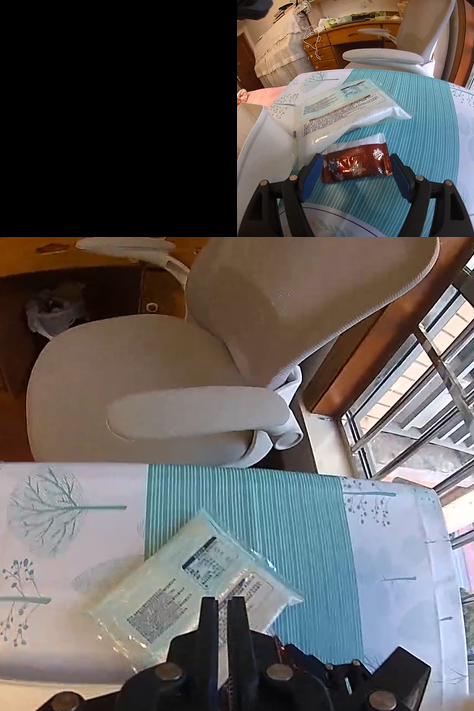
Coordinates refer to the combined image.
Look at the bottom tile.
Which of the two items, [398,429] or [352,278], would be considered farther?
[398,429]

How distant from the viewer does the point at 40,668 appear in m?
0.21

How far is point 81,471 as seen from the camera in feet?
1.04

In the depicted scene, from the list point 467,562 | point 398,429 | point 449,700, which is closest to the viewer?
point 449,700

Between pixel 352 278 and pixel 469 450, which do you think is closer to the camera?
pixel 352 278

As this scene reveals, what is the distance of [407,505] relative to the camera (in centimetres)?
42.4

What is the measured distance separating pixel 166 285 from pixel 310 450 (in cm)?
61.1

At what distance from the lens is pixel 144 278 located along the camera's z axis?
0.76m

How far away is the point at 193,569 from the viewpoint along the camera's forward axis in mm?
283

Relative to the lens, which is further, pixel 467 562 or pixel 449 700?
pixel 467 562

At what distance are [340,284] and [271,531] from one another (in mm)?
366

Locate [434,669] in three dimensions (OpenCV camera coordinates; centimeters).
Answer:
(26.3, 23.8, 31.4)

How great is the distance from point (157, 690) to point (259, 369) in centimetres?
53.1

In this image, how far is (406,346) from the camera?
0.68 metres

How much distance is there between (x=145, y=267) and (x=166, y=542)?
0.77 meters

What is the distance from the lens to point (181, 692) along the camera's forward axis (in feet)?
0.22

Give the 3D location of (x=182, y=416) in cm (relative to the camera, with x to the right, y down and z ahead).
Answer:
(-5.9, -6.4, 35.7)

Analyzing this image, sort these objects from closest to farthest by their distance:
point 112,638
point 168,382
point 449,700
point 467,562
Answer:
1. point 112,638
2. point 449,700
3. point 467,562
4. point 168,382

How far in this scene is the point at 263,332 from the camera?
21.21 inches

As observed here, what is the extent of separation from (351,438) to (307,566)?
66.8 cm

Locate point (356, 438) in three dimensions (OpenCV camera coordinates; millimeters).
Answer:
(343, -110, 903)

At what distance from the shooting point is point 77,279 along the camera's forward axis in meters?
1.06

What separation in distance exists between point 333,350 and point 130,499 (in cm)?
71.4
